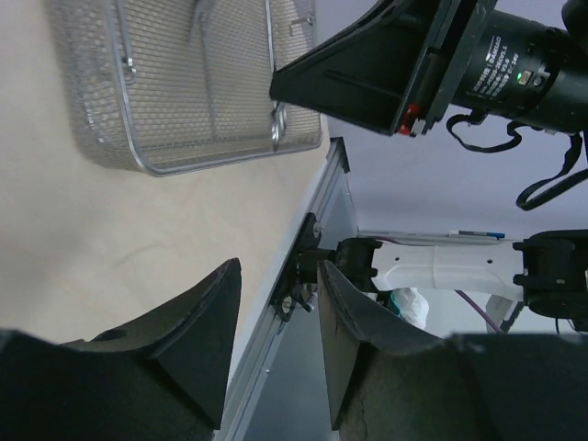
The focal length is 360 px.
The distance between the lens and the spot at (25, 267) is 246 millimetres.
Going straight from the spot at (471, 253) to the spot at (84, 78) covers 466 millimetres.
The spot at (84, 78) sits 256 millimetres from the camera.
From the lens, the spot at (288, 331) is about 618 millimetres away.
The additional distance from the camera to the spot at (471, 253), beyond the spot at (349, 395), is 407 millimetres.
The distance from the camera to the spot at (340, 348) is 81 millimetres.
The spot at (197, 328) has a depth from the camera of 82 millimetres.
